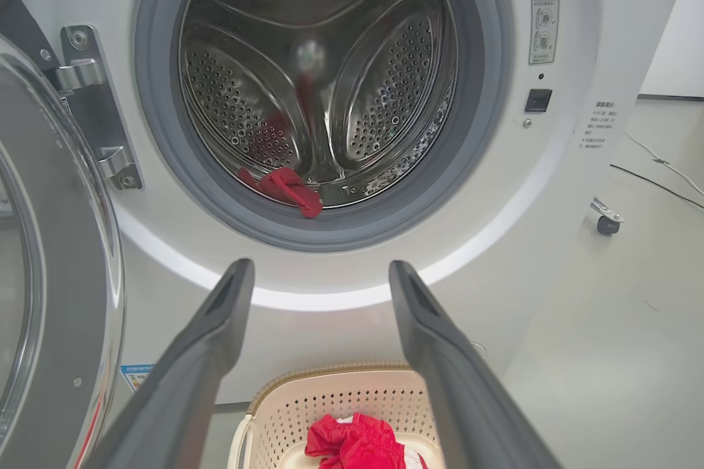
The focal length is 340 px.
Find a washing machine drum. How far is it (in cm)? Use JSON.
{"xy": [322, 77], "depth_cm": 62.2}
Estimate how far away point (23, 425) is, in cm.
18.4
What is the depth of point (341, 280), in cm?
39.7
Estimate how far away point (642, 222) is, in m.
0.988
